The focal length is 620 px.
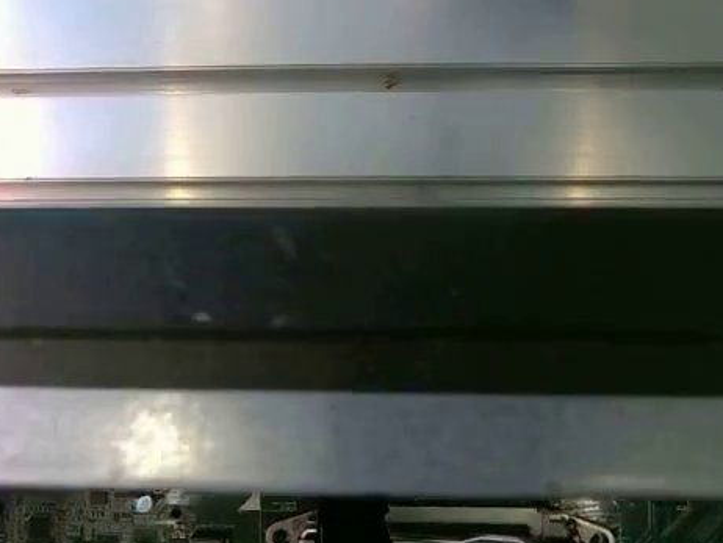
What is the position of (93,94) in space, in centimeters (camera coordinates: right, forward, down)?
(-9.6, 21.6, -6.3)

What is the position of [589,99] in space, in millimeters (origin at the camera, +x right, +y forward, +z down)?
(79, 224, -60)

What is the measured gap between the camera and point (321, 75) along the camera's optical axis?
22.2cm

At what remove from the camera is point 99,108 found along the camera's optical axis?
216mm

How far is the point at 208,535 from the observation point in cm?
18.0

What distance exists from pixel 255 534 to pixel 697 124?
201mm

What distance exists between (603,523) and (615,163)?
4.68 inches

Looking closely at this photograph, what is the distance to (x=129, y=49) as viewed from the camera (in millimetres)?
217

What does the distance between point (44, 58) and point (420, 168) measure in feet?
0.460

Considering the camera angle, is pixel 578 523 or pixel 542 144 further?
pixel 542 144

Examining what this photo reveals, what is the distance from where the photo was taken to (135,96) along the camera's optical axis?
0.712 ft

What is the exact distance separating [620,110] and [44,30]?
0.678ft

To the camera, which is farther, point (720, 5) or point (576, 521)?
point (720, 5)

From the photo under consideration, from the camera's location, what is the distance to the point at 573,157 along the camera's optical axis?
0.223m

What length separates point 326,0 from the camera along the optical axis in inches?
8.72

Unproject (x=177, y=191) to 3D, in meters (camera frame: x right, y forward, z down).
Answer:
(-0.066, 0.217, -0.028)

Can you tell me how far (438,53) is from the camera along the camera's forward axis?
22.2cm

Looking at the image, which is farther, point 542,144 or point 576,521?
point 542,144

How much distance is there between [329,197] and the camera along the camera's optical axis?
0.218m

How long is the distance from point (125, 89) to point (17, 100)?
0.040 metres

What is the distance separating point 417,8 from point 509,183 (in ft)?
0.230
